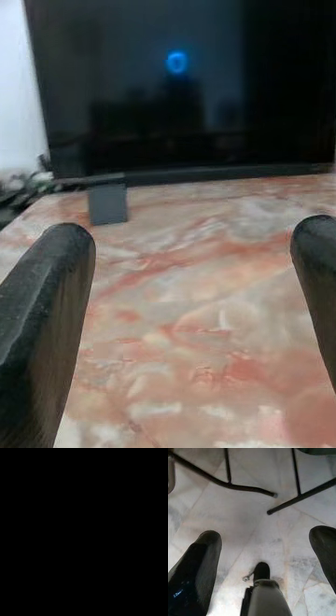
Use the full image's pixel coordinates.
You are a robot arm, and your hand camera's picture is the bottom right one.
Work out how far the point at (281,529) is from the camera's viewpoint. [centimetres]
About 66.0cm
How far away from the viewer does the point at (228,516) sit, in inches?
About 26.4in
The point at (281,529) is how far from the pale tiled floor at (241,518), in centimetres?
About 19.2cm
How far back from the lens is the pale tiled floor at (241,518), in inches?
About 26.3in
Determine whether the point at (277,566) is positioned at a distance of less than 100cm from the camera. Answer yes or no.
Yes
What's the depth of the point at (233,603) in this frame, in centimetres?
About 62.3cm
